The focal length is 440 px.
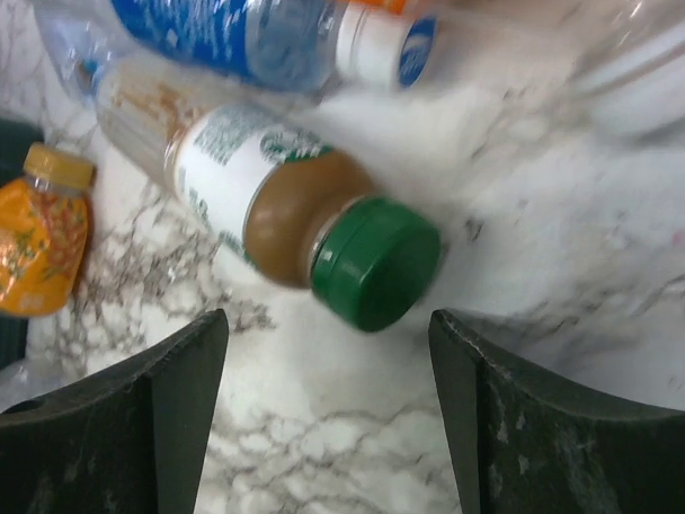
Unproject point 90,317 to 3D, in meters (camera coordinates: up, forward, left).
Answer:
(-0.046, 0.332, 0.191)

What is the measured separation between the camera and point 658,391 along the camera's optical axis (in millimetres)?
113

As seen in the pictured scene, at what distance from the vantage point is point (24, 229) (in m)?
0.295

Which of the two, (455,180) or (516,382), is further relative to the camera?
(455,180)

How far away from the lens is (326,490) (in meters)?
0.185

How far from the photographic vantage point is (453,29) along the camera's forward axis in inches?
5.84

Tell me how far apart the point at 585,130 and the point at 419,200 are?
0.181ft

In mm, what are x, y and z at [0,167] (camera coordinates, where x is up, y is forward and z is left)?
(74, 363, 283)

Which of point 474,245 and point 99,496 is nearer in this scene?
point 99,496

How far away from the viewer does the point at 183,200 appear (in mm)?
163

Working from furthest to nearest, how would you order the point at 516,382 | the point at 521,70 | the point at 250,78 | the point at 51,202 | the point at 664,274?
the point at 51,202
the point at 250,78
the point at 521,70
the point at 664,274
the point at 516,382

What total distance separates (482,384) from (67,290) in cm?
33.1

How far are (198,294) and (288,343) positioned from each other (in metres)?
0.073

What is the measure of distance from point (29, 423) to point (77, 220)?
290 millimetres

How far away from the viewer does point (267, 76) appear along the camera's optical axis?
152 millimetres

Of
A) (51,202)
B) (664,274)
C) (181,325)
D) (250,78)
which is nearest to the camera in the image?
(664,274)

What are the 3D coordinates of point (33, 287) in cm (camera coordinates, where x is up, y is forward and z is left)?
(-2.1, 30.2, 21.4)

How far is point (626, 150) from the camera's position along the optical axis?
0.118 meters

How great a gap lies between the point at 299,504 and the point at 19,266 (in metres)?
0.245

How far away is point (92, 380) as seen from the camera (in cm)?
9.1

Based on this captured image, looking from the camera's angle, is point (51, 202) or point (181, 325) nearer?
point (181, 325)

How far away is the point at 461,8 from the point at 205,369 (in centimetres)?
14.1

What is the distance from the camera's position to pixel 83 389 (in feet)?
0.281
